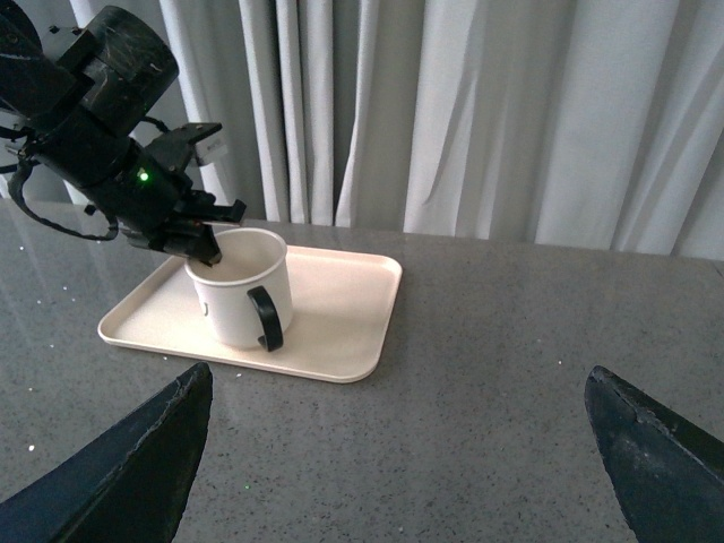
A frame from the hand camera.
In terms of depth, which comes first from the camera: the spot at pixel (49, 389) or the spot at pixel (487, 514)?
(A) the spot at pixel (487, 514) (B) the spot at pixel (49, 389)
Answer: A
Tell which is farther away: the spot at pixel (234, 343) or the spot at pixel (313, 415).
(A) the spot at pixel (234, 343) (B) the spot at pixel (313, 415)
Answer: A
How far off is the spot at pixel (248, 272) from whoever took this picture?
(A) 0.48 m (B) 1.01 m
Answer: A
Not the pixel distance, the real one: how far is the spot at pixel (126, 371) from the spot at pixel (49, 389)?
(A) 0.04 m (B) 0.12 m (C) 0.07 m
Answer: C
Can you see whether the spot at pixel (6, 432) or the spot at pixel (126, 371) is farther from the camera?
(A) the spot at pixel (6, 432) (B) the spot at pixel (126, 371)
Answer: B
